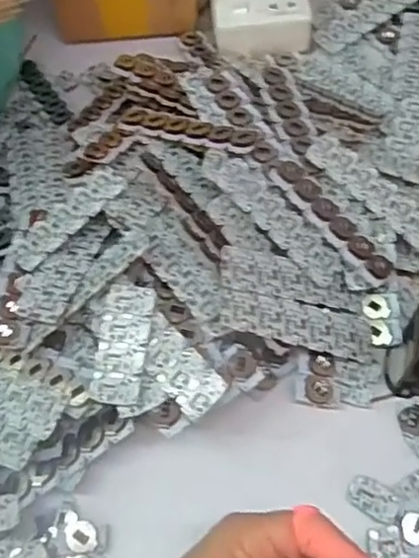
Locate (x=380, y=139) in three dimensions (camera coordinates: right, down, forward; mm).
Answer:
(137, -112, 481)

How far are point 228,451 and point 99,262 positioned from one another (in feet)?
0.487

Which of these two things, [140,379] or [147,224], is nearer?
[140,379]

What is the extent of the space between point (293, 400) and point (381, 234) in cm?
13.3

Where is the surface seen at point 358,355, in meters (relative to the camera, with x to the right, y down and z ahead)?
(0.099, 0.049, 0.412)

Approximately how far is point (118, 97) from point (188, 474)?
1.022ft

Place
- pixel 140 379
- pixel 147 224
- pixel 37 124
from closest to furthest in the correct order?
pixel 140 379, pixel 147 224, pixel 37 124

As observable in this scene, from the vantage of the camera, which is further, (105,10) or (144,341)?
(105,10)

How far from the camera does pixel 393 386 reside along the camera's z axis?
0.412 metres

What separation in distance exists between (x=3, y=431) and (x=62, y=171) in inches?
7.77

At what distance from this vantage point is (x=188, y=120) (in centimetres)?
46.0

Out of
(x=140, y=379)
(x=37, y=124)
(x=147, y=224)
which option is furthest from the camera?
(x=37, y=124)

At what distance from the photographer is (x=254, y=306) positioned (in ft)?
1.317

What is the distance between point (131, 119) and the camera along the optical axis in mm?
463

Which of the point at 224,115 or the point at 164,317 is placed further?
the point at 224,115

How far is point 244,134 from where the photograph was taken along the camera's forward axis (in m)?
0.440

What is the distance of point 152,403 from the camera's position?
38.3 centimetres

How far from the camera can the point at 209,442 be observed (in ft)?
1.318

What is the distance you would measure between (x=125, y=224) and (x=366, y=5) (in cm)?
33.2

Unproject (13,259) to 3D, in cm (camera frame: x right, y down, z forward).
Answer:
(-13.4, -1.5, 42.4)

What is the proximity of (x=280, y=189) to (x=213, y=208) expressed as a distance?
0.167 ft

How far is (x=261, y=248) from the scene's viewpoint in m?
0.427

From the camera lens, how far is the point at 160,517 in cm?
39.2
